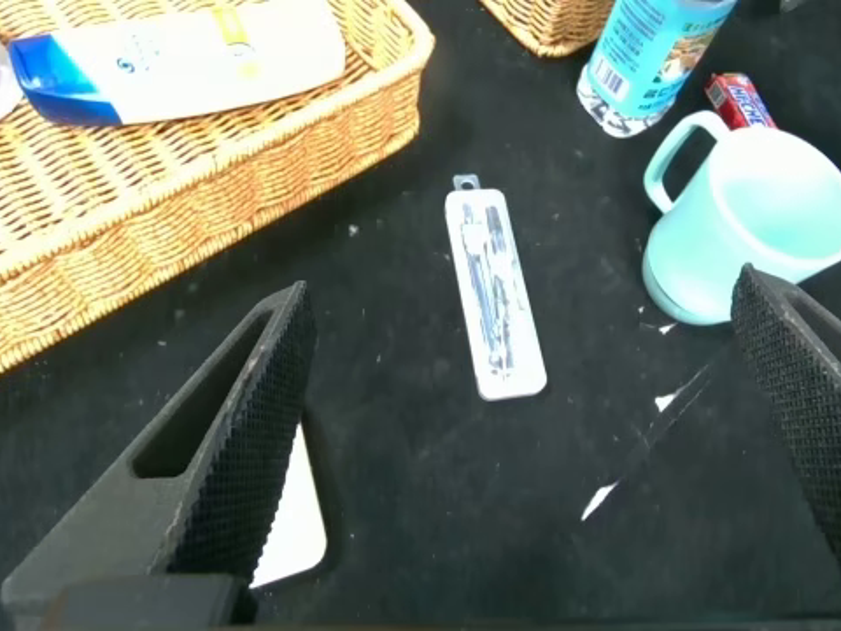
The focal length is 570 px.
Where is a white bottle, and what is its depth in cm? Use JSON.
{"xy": [167, 67], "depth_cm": 30.0}
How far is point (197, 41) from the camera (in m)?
0.306
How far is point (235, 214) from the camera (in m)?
0.294
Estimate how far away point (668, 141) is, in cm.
31.7
